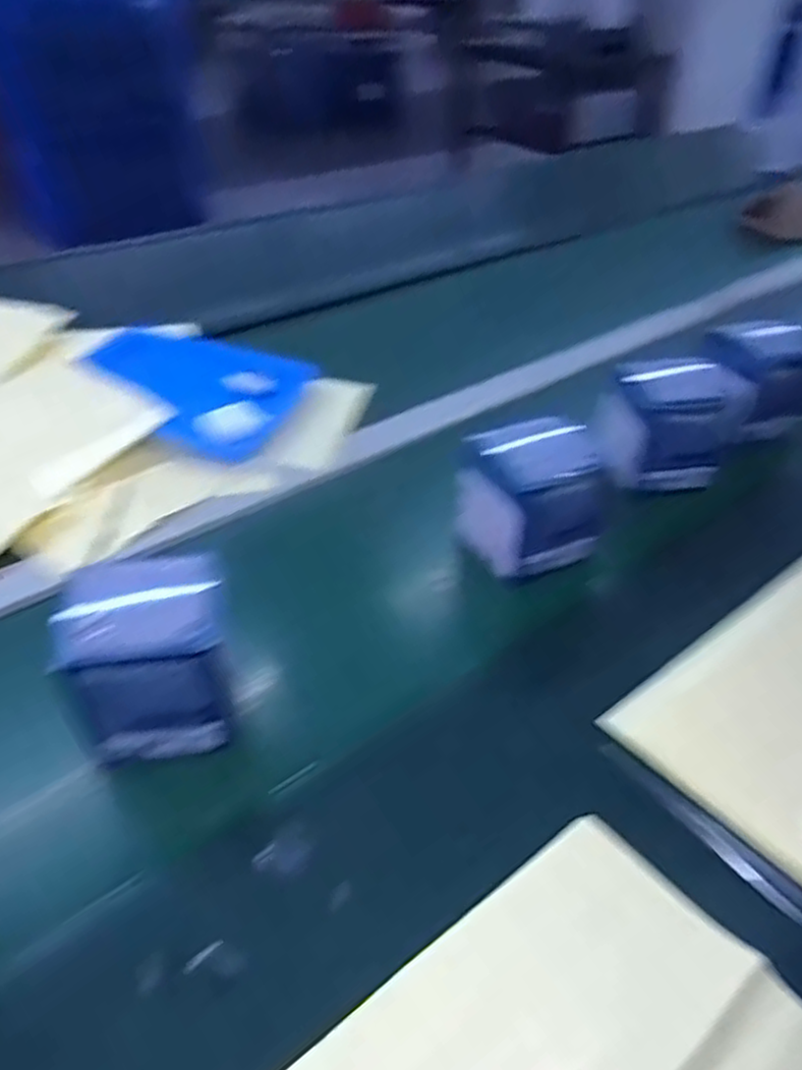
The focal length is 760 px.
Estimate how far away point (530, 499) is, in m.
0.557
